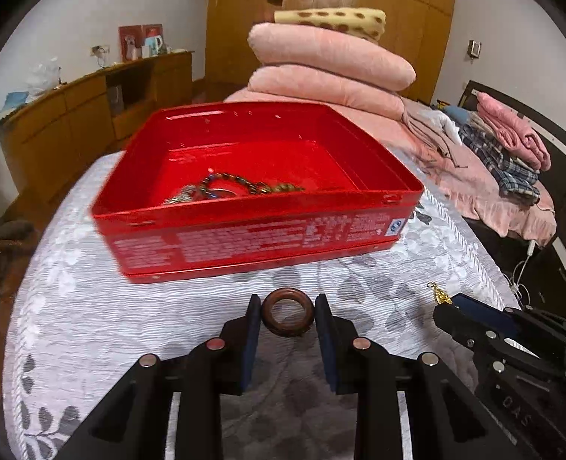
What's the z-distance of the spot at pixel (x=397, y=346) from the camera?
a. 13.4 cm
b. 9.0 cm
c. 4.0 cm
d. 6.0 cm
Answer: a
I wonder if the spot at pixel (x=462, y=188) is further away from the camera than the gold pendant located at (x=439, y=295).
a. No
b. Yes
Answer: b
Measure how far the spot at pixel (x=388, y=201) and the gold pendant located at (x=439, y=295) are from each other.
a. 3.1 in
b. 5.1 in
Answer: a
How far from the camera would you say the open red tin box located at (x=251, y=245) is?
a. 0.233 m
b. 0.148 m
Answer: b
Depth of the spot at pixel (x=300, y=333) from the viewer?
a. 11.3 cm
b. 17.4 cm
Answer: a
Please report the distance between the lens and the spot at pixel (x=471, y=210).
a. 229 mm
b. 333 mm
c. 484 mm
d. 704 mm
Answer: d
